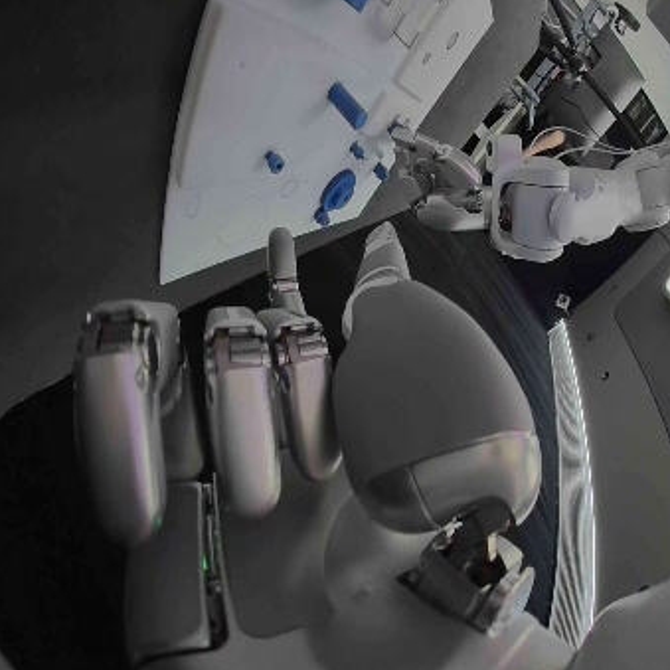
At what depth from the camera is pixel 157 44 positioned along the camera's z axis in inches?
3.53

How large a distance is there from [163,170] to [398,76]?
10.11 inches

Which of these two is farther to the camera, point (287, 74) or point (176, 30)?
point (287, 74)

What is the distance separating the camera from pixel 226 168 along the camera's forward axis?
0.582ft

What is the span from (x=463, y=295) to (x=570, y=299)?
2.011m

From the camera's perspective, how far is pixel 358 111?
0.583ft

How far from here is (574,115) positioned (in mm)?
945

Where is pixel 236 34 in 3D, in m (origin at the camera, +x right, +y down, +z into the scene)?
(-0.058, -0.130, 0.102)

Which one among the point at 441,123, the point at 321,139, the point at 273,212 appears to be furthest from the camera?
the point at 441,123

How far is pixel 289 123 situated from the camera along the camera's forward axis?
0.606 ft

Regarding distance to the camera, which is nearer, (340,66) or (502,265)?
(340,66)

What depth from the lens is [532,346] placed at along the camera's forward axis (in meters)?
2.166

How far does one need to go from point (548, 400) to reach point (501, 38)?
258.2cm

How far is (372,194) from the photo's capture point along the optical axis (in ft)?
1.604

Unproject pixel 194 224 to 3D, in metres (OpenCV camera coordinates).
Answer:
(-0.130, -0.077, 0.215)

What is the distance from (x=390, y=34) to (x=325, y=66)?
89mm

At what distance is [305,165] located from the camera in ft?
0.864

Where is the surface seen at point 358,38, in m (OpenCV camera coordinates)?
(0.018, -0.201, 0.167)

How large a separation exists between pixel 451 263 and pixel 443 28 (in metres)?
1.625

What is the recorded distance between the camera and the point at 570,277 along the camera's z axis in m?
2.284

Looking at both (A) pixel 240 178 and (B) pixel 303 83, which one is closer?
(B) pixel 303 83

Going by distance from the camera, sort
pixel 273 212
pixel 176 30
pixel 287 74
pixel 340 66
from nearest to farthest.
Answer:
pixel 176 30, pixel 287 74, pixel 340 66, pixel 273 212

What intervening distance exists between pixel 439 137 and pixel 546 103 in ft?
4.789
